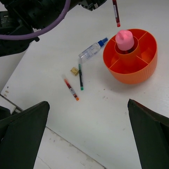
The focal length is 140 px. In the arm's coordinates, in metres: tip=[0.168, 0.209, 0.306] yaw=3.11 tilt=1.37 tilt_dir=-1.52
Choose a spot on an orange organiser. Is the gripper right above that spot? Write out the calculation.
Orange organiser: pixel (134, 74)
Going straight down, the gripper lands at: (133, 135)
Gap right in the picture ≈ 0.038 m
Gap up in the picture ≈ 0.135 m
Picture right, in the arm's axes = (cos(yaw), sin(yaw)) = (cos(3.11), sin(3.11)) = (-1.000, 0.032)
Picture up, in the arm's axes = (-sin(yaw), cos(yaw)) = (-0.032, -1.000)
Move = gap right × picture right + gap up × picture up = 0.038 × (-1.000, 0.032) + 0.135 × (-0.032, -1.000) = (-0.042, -0.134) m
New position = tip + move = (0.168, 0.209) + (-0.042, -0.134) = (0.126, 0.075) m
Length of the move = √((-0.042)² + (-0.134)²) = 0.140 m
Lined up (within 0.02 m)? 0.140 ≥ 0.02, so no
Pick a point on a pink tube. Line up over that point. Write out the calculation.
Pink tube: pixel (123, 39)
Going straight down, the gripper lands at: (133, 135)
Gap right in the picture ≈ 0.033 m, ignoring height (the point only appears left of the landing spot because of the viewpoint)
Gap up in the picture ≈ 0.191 m
Picture right, in the arm's axes = (cos(yaw), sin(yaw)) = (cos(3.11), sin(3.11)) = (-1.000, 0.032)
Picture up, in the arm's axes = (-sin(yaw), cos(yaw)) = (-0.032, -1.000)
Move = gap right × picture right + gap up × picture up = 0.033 × (-1.000, 0.032) + 0.191 × (-0.032, -1.000) = (-0.039, -0.190) m
New position = tip + move = (0.168, 0.209) + (-0.039, -0.190) = (0.129, 0.019) m
Length of the move = √((-0.039)² + (-0.190)²) = 0.194 m
Lined up already (within 0.02 m)? 0.194 ≥ 0.02, so no
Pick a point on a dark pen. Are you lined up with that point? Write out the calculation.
Dark pen: pixel (80, 75)
Going straight down, the gripper lands at: (133, 135)
Gap right in the picture ≈ -0.162 m
Gap up in the picture ≈ 0.225 m
Picture right, in the arm's axes = (cos(yaw), sin(yaw)) = (cos(3.11), sin(3.11)) = (-1.000, 0.032)
Picture up, in the arm's axes = (-sin(yaw), cos(yaw)) = (-0.032, -1.000)
Move = gap right × picture right + gap up × picture up = -0.162 × (-1.000, 0.032) + 0.225 × (-0.032, -1.000) = (0.155, -0.230) m
New position = tip + move = (0.168, 0.209) + (0.155, -0.230) = (0.323, -0.021) m
Length of the move = √(0.155² + (-0.230)²) = 0.277 m
Lined up (within 0.02 m)? 0.277 ≥ 0.02, so no
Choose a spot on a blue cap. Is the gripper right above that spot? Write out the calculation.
Blue cap: pixel (100, 43)
Going straight down, the gripper lands at: (133, 135)
Gap right in the picture ≈ -0.070 m
Gap up in the picture ≈ 0.334 m
Picture right, in the arm's axes = (cos(yaw), sin(yaw)) = (cos(3.11), sin(3.11)) = (-1.000, 0.032)
Picture up, in the arm's axes = (-sin(yaw), cos(yaw)) = (-0.032, -1.000)
Move = gap right × picture right + gap up × picture up = -0.070 × (-1.000, 0.032) + 0.334 × (-0.032, -1.000) = (0.059, -0.336) m
New position = tip + move = (0.168, 0.209) + (0.059, -0.336) = (0.227, -0.127) m
Length of the move = √(0.059² + (-0.336)²) = 0.341 m
Lined up (within 0.02 m)? 0.341 ≥ 0.02, so no
